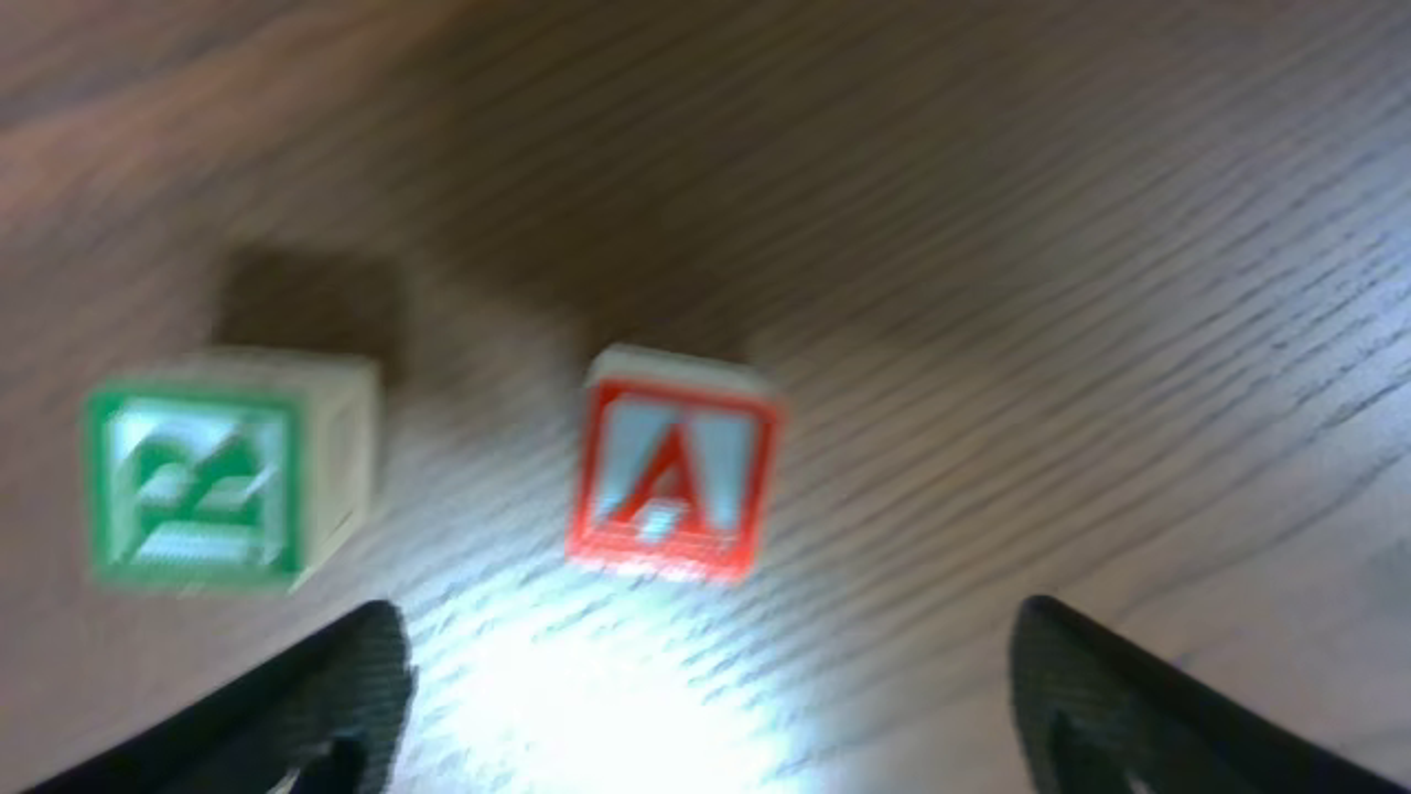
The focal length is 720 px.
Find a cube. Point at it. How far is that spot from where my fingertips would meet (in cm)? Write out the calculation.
Where the fingertips would meet: at (697, 656), depth ≈ 9.5 cm
Cube: at (684, 411), depth ≈ 10.9 cm
Ahead = object depth - fingertip depth = 10.9 - 9.5 = 1.4 cm
Right of the fingertips ≈ -0.2 cm
Down from the fingertips ≈ -3.2 cm
Total distance = √(ahead² + right² + down²) = √(1.4² + (-0.2)² + (-3.2)²) = 3.5 cm
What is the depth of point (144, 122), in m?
0.121
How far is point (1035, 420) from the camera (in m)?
0.147
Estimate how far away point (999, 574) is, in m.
0.153
